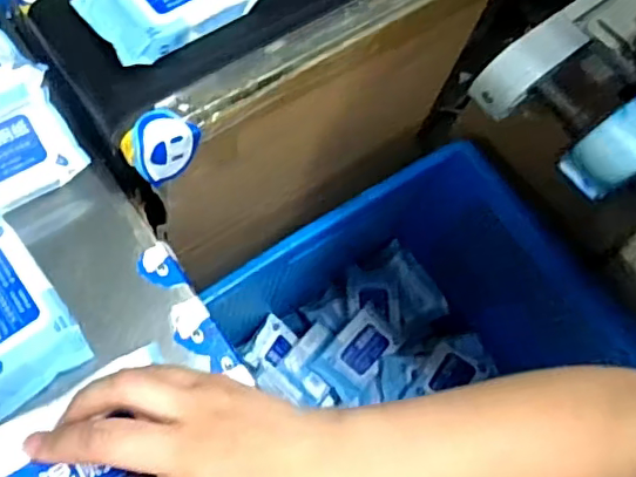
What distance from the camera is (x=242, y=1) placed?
0.697 metres

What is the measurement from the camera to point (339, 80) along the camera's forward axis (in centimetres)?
84.3

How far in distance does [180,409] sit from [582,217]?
36.41 inches

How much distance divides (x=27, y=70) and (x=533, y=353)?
0.984 m

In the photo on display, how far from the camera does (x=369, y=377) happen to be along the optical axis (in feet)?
4.313

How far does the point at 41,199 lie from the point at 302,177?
0.380 m

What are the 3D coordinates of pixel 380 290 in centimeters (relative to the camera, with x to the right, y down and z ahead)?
(11.4, 9.8, 138.5)

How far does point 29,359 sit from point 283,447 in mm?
385

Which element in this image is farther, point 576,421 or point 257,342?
point 257,342

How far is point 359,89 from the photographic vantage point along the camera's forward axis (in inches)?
35.54

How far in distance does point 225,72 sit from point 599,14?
1.191 feet

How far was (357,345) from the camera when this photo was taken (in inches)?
52.01

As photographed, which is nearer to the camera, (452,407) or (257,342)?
(452,407)

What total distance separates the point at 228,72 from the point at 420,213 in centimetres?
67.7

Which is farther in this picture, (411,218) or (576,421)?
(411,218)

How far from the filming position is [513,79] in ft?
2.132

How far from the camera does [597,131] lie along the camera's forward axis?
0.649m

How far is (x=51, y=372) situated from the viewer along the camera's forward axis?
620 millimetres

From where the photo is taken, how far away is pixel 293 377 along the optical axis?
4.256 ft

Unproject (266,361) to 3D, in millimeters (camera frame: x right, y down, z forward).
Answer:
(-105, 229, 1287)

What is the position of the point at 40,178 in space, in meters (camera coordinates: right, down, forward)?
(-0.288, -0.062, 0.652)
